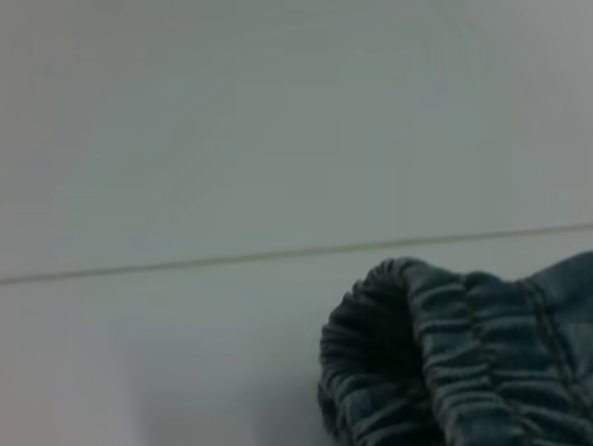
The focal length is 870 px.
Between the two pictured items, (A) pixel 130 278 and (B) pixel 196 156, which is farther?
(B) pixel 196 156

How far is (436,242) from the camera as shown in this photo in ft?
1.346

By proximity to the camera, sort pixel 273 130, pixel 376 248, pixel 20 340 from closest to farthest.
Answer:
pixel 20 340, pixel 376 248, pixel 273 130

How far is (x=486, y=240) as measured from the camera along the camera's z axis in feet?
1.370

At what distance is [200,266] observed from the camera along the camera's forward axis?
36.6cm

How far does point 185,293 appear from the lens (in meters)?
0.351

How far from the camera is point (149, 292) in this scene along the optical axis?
347 millimetres

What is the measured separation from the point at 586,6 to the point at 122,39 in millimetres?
382

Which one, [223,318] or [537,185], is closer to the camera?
[223,318]

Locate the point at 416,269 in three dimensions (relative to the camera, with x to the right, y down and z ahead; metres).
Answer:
(0.035, 0.014, 0.260)

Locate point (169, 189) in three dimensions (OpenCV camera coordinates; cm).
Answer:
(-6.0, -1.6, 41.0)

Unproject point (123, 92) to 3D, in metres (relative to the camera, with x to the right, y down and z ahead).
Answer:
(-0.097, -0.074, 0.482)

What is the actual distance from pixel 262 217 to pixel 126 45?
192 mm

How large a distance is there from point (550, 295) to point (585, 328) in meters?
0.013

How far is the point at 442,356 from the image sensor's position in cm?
24.5

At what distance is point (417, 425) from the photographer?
10.07 inches

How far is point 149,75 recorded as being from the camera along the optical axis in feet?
1.657

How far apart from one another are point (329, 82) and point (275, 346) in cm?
24.1

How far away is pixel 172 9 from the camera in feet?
1.930

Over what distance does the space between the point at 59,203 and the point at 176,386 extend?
121 millimetres

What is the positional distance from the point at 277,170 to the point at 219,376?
0.488 ft

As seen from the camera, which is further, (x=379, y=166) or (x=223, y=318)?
(x=379, y=166)

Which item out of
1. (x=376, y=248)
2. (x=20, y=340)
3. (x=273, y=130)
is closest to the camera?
(x=20, y=340)
